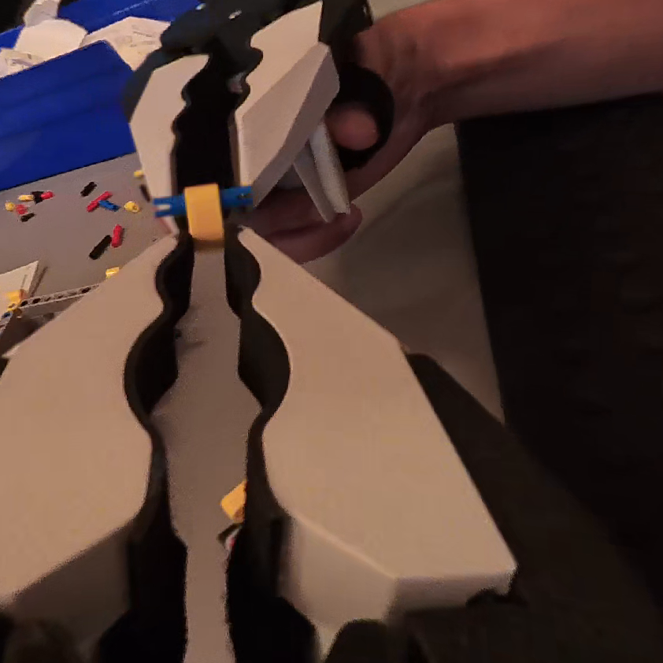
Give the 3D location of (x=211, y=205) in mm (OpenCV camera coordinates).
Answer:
(-29, -29, 139)

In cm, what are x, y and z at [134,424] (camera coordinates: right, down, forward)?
(-2.7, 1.2, 8.0)

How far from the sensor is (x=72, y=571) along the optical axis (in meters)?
0.063

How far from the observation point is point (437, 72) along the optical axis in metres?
0.290

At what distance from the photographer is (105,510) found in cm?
6.9

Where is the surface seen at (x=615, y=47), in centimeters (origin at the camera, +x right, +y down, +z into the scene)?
(11.6, -12.4, 29.5)

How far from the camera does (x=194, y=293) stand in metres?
0.362

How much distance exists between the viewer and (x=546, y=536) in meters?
0.077

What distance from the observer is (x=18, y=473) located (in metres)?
0.071

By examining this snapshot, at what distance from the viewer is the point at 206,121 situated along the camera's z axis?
0.667 ft

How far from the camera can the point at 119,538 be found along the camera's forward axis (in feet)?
0.220

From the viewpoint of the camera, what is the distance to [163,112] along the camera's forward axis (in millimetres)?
190
